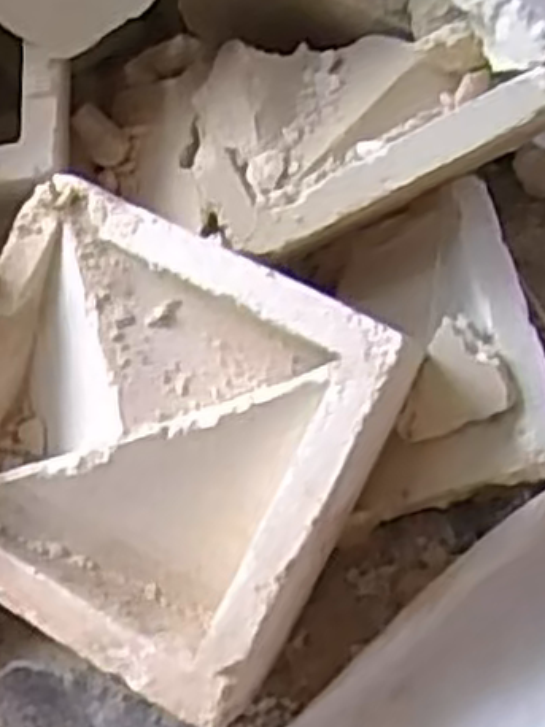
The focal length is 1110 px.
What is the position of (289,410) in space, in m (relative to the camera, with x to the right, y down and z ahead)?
(0.008, 0.021, 0.507)

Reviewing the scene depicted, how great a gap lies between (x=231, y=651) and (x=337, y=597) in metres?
0.12

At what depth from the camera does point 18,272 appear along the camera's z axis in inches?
21.15

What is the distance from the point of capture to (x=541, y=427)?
0.57 m

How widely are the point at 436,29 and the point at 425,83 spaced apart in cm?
3.5

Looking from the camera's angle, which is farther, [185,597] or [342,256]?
[342,256]

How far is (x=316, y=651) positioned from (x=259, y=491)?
0.12m

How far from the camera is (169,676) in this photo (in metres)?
0.50

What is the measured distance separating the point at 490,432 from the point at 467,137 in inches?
5.97

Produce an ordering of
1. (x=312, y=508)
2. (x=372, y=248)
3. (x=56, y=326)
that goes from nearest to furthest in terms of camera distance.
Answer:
(x=312, y=508)
(x=56, y=326)
(x=372, y=248)

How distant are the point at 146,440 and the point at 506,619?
0.724 feet

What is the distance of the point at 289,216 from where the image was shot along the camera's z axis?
55.5 centimetres

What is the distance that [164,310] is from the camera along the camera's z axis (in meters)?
0.53

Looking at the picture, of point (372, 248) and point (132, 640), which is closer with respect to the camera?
point (132, 640)

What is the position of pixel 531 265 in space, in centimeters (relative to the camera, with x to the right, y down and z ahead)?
(16.8, -6.4, 73.3)

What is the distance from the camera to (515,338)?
577 mm

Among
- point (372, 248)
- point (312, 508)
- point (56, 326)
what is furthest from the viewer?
point (372, 248)

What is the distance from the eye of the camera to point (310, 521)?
1.622 feet

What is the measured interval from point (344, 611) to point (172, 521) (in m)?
0.12

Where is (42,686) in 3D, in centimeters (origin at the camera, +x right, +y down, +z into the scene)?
(-11.0, 15.3, 53.4)

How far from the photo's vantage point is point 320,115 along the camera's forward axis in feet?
1.88

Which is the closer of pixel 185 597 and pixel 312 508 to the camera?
pixel 312 508

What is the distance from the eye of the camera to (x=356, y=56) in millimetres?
587
